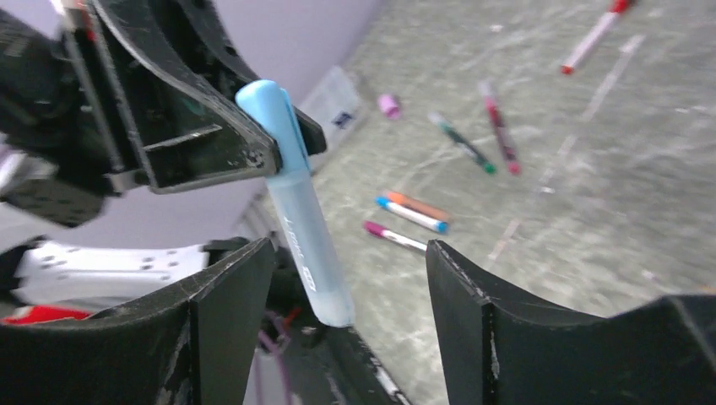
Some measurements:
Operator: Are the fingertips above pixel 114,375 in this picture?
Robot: Yes
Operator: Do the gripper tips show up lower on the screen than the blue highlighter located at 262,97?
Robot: Yes
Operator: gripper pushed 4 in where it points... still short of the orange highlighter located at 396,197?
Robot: Yes
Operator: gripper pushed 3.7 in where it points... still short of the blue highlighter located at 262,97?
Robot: No
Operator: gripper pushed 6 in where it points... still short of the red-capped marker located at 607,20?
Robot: Yes
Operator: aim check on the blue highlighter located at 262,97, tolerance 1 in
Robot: No
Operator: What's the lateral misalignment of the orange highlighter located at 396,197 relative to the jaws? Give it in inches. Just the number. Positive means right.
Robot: 1.8
